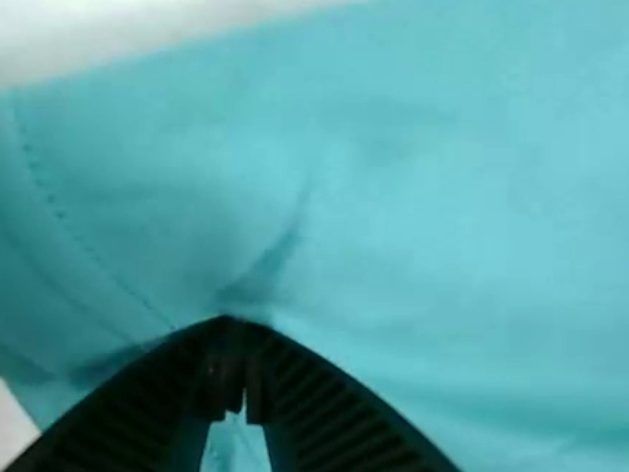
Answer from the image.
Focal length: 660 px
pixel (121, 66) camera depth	0.10 m.
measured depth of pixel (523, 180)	0.12 m.
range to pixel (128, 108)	0.11 m.
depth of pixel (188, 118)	0.11 m.
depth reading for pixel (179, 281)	0.13 m.
